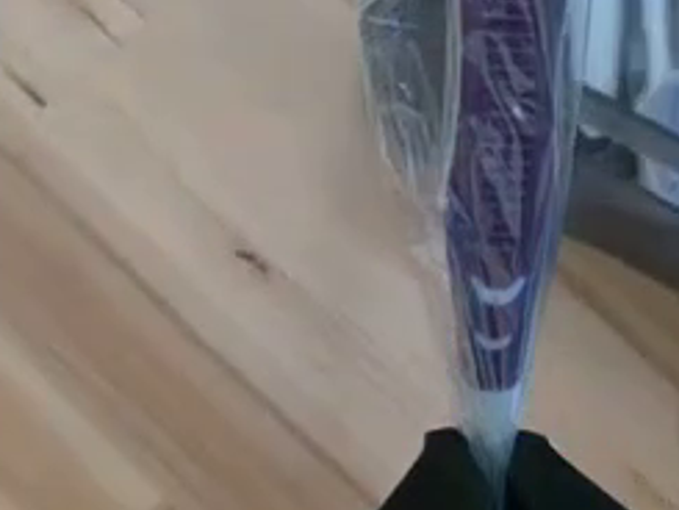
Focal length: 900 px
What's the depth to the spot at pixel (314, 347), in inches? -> 9.2 in.
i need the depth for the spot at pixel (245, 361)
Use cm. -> 23.2 cm from the camera.
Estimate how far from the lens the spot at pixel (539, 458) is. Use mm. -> Roughly 94 mm from the viewpoint.
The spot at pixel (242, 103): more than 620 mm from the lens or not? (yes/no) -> no
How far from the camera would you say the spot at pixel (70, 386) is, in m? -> I'd say 0.229 m.
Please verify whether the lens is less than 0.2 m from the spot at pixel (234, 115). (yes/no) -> no
